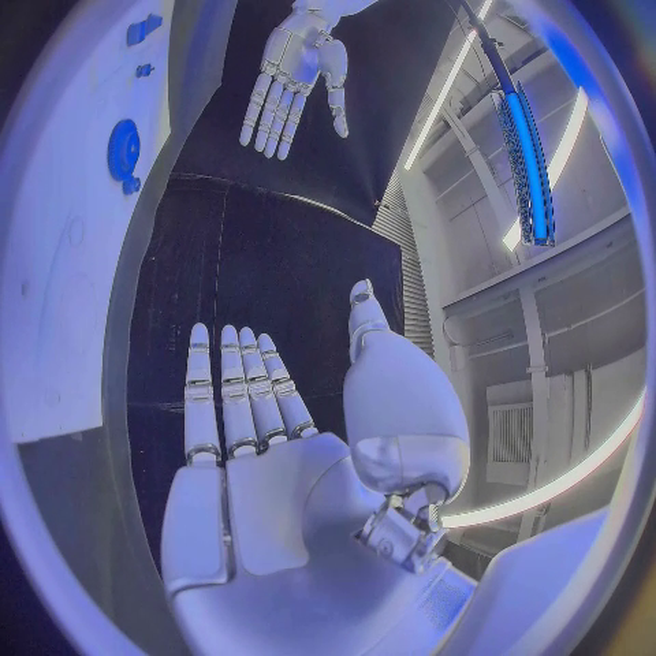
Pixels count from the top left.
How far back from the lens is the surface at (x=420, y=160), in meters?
2.069 meters or so.
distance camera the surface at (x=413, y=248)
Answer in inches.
About 61.7 inches from the camera.
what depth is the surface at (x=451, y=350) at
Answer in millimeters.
It's about 1562 millimeters away.
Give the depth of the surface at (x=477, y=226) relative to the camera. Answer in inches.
66.3 inches from the camera.
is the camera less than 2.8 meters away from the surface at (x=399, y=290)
yes
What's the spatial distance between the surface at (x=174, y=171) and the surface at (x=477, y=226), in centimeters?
They're about 283.5 centimeters apart.
